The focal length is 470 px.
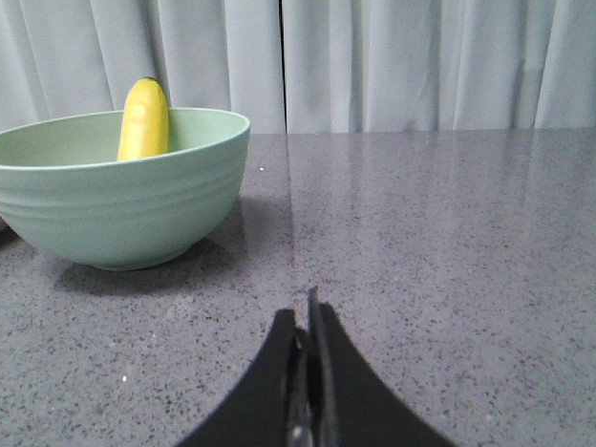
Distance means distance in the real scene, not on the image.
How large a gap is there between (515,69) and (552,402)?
606 millimetres

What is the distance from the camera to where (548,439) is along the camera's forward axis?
202 mm

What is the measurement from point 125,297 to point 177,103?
52.1cm

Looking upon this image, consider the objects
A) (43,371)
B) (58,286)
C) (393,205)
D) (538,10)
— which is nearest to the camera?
(43,371)

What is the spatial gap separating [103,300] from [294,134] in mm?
505

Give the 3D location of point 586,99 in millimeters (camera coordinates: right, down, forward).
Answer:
(432, -185, 706)

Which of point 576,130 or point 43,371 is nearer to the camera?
point 43,371

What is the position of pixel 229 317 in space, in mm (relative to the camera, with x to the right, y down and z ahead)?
(-42, 58, 293)

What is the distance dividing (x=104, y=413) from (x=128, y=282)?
12.6cm

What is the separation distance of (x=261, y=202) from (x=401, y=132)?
357mm

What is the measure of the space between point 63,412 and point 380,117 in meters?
0.628

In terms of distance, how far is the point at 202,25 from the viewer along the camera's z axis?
0.723 m

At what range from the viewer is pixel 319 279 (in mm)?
332

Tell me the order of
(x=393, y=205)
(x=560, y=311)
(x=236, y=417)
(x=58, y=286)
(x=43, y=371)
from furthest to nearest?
(x=393, y=205) → (x=58, y=286) → (x=560, y=311) → (x=43, y=371) → (x=236, y=417)

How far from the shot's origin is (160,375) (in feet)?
0.813

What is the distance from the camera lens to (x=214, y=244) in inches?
15.38

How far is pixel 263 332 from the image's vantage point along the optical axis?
0.278 metres

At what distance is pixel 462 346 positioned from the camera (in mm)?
260

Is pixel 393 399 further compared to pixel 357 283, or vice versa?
pixel 357 283

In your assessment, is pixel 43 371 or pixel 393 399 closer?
pixel 393 399

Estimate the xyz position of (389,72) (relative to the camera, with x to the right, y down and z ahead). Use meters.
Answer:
(0.139, -0.231, 0.716)

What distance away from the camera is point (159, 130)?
41.0 cm

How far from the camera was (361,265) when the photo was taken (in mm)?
348
